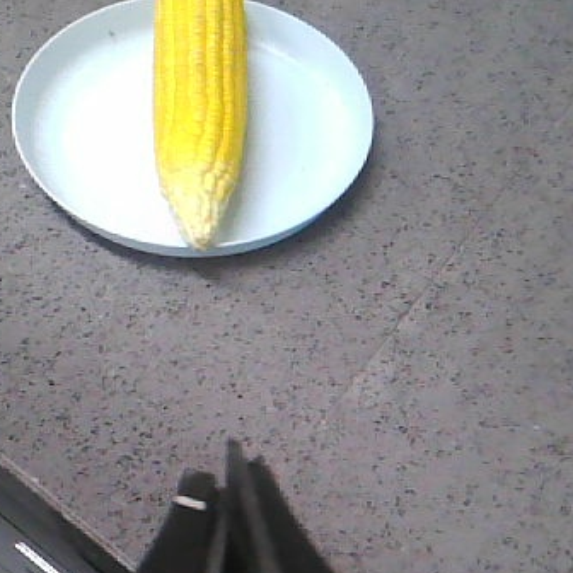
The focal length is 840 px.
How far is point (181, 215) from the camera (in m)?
0.373
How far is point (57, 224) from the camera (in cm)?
41.0
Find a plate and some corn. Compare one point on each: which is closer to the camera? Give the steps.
Plate: at (81, 106), depth ≈ 45.1 cm
Corn: at (198, 101), depth ≈ 39.1 cm
Depths: 39.1 < 45.1
Closer: corn
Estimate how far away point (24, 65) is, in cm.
47.3
